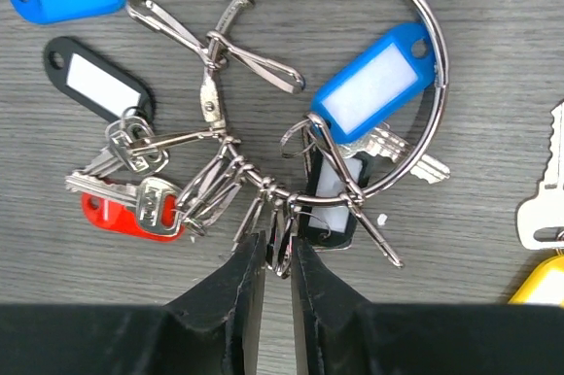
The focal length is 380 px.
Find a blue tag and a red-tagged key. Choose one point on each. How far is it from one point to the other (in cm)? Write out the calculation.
Blue tag: at (386, 76), depth ≈ 12.4 cm
Red-tagged key: at (105, 214), depth ≈ 16.6 cm
Gap in the image plane ≈ 12.1 cm
Depth gap = 16.6 - 12.4 = 4.2 cm
Straight-line distance = √(gap in the image plane² + depth gap²) = √(12.1² + 4.2²) = 12.8 cm
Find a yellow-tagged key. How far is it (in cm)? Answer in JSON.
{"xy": [555, 285], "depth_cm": 13.8}
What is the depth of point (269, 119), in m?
0.142
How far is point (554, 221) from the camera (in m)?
0.135
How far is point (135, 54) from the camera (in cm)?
14.2
